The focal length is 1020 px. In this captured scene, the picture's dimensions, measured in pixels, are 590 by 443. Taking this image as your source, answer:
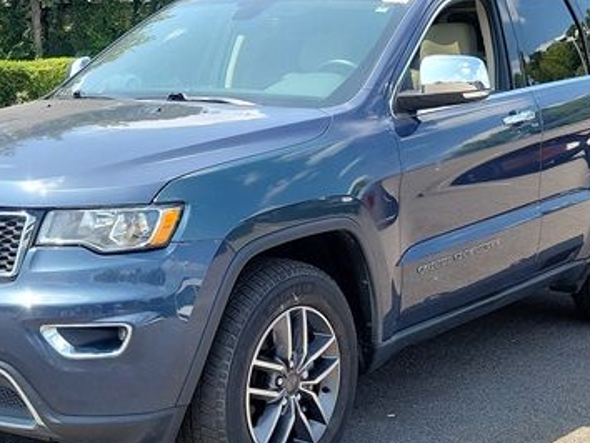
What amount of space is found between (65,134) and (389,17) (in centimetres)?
150

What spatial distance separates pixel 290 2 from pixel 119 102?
954 mm

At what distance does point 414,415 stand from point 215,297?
1581mm

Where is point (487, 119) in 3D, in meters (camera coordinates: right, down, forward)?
(0.84, -0.45, 4.56)

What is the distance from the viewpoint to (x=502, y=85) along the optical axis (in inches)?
191

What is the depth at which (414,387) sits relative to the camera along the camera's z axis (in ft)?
15.9

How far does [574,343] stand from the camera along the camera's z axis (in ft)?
18.2

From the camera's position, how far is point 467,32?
15.8 ft

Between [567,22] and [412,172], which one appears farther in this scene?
[567,22]

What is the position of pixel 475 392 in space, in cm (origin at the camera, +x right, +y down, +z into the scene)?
(83, 79, 478)

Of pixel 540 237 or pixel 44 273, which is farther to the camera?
pixel 540 237

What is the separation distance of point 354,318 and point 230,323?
80 centimetres

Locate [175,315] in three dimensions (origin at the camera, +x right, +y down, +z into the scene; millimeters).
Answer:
(-368, 291, 3145)

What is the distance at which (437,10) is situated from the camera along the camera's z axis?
14.6 ft

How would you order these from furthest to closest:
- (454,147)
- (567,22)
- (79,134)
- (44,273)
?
(567,22) > (454,147) > (79,134) > (44,273)

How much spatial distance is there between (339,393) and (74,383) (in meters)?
1.11

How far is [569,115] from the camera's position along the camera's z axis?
516 centimetres

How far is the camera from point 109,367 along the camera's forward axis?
3.11 metres

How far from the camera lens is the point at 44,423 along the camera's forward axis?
3.17 meters

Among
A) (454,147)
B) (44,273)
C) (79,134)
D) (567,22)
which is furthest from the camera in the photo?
(567,22)

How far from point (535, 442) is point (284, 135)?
1.67m

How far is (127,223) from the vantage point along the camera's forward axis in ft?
10.4
